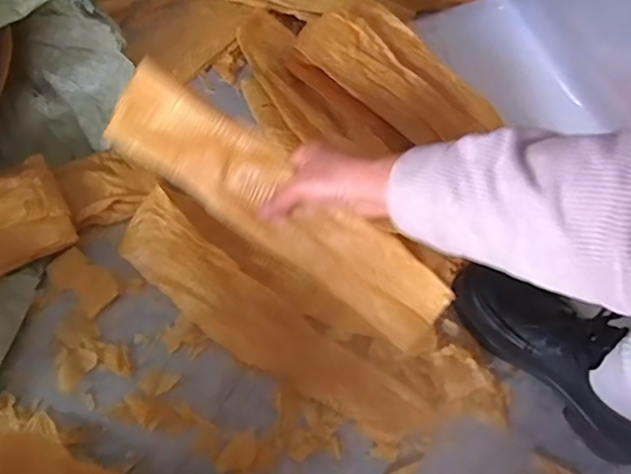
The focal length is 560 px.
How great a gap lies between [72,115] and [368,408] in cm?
46.1

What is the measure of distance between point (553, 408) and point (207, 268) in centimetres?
39.6

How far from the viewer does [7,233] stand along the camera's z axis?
21.51 inches

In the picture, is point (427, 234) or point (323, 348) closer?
point (427, 234)

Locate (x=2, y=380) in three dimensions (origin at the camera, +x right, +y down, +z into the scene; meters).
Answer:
(-0.313, 0.143, 0.550)

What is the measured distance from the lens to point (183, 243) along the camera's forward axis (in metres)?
0.585

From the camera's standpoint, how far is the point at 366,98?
635 millimetres

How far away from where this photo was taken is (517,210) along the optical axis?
0.355 metres

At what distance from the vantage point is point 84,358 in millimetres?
565

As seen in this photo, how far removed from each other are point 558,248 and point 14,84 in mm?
578

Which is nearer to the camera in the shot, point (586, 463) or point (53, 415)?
point (53, 415)

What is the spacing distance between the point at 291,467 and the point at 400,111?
1.302ft

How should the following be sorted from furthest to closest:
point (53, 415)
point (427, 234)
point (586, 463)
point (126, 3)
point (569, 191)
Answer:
point (126, 3), point (586, 463), point (53, 415), point (427, 234), point (569, 191)

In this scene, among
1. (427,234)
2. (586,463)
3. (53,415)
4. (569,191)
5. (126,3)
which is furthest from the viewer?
(126,3)

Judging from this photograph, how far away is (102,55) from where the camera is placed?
62.6 cm

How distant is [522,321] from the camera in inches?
22.86

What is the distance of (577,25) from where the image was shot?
715 mm

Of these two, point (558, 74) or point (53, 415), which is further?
point (558, 74)

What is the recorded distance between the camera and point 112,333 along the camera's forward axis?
22.78 inches

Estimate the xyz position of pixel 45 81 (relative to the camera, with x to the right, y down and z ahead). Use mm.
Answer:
(-307, -177, 623)

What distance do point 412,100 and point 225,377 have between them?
366mm

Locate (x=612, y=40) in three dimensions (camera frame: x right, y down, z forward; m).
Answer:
(0.367, -0.244, 0.716)

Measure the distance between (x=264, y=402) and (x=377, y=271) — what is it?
20.0 centimetres
